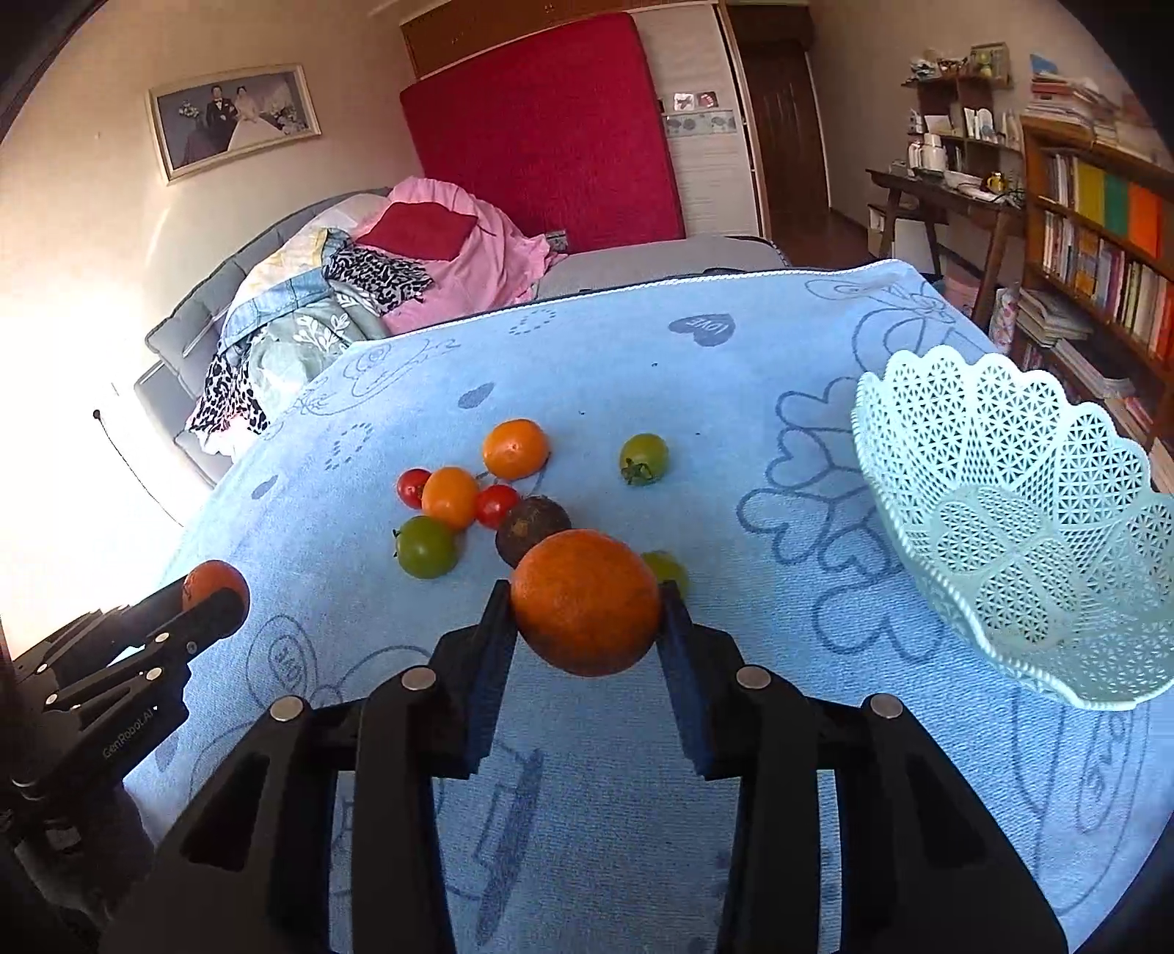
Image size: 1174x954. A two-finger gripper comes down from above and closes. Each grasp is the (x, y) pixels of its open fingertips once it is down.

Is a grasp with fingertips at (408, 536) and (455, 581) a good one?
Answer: Yes

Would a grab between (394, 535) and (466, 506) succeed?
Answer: No

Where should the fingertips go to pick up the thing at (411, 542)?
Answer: [[394, 575], [473, 545]]

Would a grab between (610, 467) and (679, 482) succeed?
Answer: Yes

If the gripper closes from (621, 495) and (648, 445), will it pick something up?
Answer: Yes

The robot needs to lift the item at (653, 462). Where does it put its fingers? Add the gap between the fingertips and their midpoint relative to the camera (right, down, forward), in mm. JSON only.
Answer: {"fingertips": [[603, 477], [688, 463]], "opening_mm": 50, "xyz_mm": [37, -7, 259]}

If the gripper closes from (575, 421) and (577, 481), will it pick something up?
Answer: No

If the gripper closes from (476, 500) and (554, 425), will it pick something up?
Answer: No

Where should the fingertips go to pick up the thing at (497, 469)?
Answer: [[475, 468], [564, 454]]

